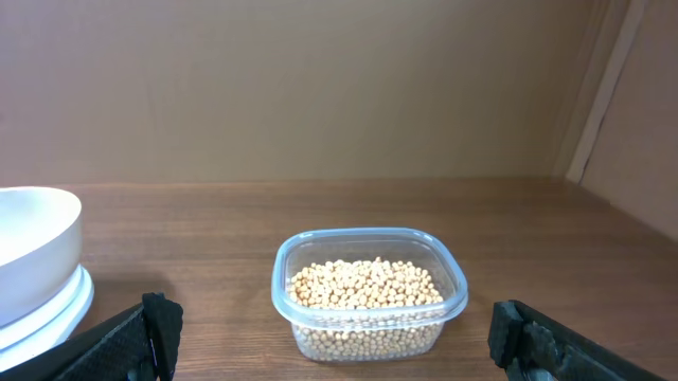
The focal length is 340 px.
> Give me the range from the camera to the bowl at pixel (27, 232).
353 millimetres.
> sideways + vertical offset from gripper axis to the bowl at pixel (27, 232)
322 millimetres left and 115 millimetres down.
